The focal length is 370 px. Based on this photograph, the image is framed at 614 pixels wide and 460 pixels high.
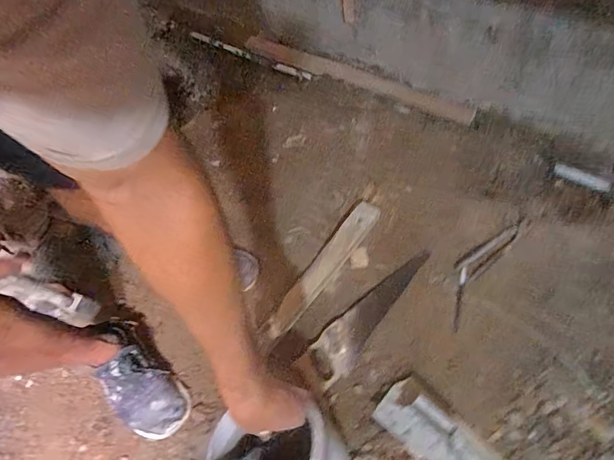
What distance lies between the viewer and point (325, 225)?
978 millimetres

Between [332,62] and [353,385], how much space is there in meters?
1.07

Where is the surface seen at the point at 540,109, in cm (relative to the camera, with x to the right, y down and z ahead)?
(77.0, -39.6, 114.8)

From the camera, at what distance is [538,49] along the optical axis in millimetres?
969

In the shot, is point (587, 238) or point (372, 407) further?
point (587, 238)

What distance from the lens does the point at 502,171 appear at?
111.6cm

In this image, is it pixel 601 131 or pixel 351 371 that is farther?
pixel 601 131

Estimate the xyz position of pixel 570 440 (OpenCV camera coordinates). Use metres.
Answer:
(0.492, 0.392, 0.645)

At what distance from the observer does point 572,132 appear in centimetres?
113.5

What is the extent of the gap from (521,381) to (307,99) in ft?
3.39

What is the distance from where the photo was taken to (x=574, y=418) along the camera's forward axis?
659 millimetres

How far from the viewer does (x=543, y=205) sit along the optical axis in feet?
3.46

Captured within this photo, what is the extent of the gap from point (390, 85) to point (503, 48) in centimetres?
37.9

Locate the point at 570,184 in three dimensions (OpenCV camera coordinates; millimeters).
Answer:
(809, -141, 1062)

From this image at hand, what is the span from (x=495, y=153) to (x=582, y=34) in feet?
1.23

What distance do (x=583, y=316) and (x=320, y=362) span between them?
57.2cm

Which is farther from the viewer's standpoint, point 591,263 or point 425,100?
point 425,100

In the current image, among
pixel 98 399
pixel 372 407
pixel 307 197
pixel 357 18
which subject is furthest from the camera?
pixel 357 18

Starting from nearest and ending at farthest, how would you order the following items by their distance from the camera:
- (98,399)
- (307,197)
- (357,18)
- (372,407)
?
(372,407)
(98,399)
(307,197)
(357,18)

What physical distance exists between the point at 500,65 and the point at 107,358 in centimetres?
126.5

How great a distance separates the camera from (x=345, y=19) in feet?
3.82

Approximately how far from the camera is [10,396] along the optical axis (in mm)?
836

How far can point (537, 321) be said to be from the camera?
2.463 ft
